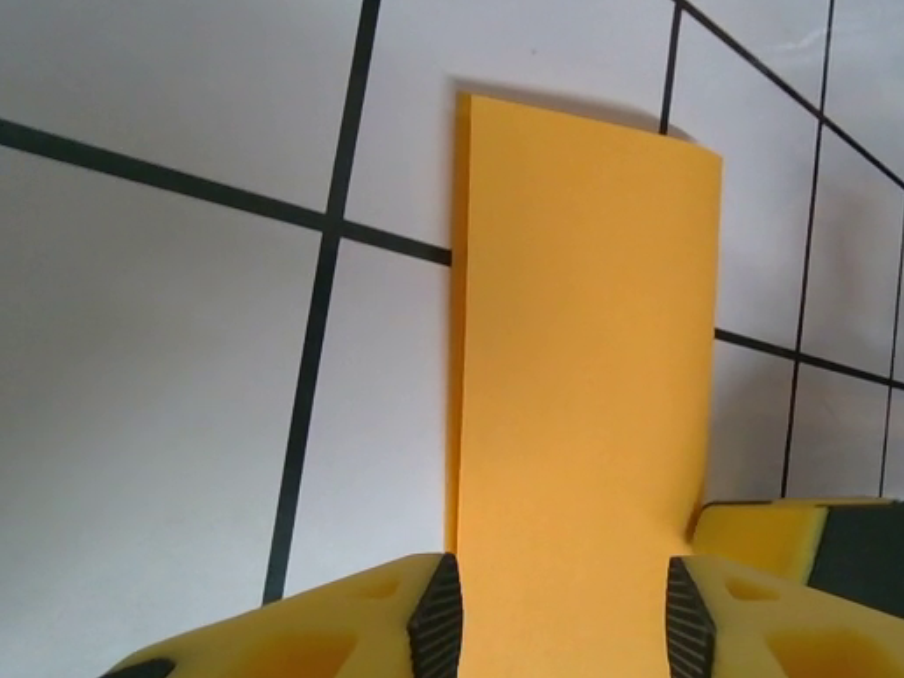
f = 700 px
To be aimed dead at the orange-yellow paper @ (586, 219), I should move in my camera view up.
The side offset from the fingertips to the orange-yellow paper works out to 7 millimeters to the right.
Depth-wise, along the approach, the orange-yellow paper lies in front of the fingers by 114 millimeters.
